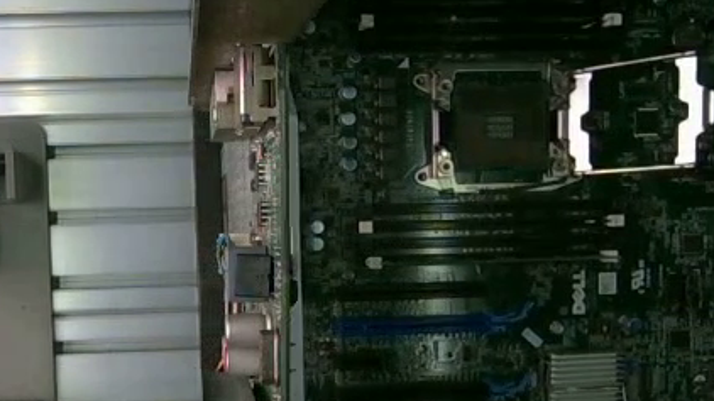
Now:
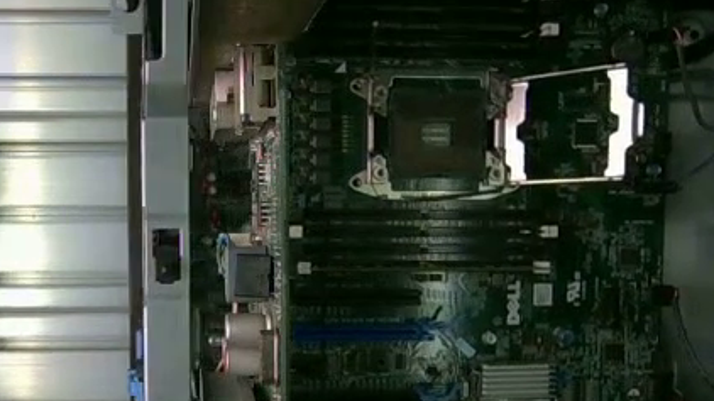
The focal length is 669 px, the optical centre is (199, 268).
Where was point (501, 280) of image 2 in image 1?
[566, 269]
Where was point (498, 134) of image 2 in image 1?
[561, 125]
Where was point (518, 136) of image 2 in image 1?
[582, 126]
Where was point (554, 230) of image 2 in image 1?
[620, 219]
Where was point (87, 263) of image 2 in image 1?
[152, 264]
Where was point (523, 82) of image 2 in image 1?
[586, 72]
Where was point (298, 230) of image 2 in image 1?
[368, 226]
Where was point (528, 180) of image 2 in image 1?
[593, 170]
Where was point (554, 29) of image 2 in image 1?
[616, 19]
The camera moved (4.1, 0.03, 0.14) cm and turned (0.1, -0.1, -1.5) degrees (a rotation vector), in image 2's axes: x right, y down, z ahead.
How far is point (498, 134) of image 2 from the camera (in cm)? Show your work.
Match in image 1: (561, 125)
Lens distortion: small
Corrected for the turn = (561, 125) rotated by (-0.1, 0.1, 1.5) degrees = (566, 136)
Parallax in x = 566 − 498 = 68 px
Pixels from centre = 566 − 199 = 367 px
Depth = (focal length × move right − pixels from centre × move ahead) ÷ parallax = (669 × 4.1 − 367 × 0.14) ÷ 68 = (2742.9 − 51.38) ÷ 68 = 2691.52 ÷ 68 = 39.6 cm
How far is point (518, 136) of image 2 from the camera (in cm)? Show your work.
Match in image 1: (582, 126)
Lens distortion: small
Corrected for the turn = (582, 126) rotated by (-0.1, 0.1, 1.5) degrees = (587, 137)
Parallax in x = 587 − 518 = 69 px
Pixels from centre = 587 − 199 = 388 px
Depth = (focal length × move right − pixels from centre × move ahead) ÷ parallax = (669 × 4.1 − 388 × 0.14) ÷ 69 = (2742.9 − 54.32) ÷ 69 = 2688.58 ÷ 69 = 39.0 cm
